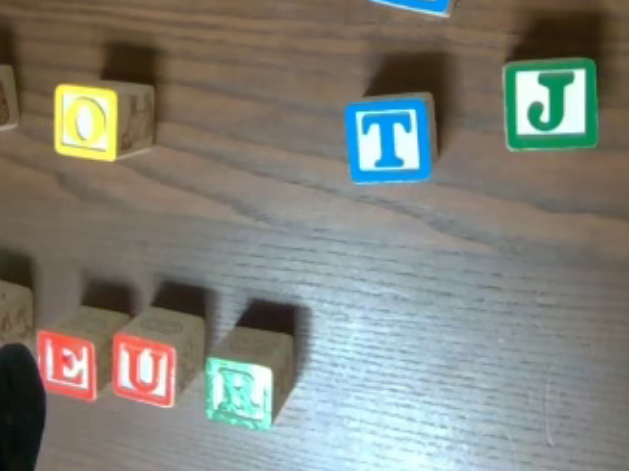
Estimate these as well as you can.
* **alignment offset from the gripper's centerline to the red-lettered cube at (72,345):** 5in to the left; 5in down.
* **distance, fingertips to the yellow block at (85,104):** 8in.
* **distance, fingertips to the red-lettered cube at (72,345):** 9in.
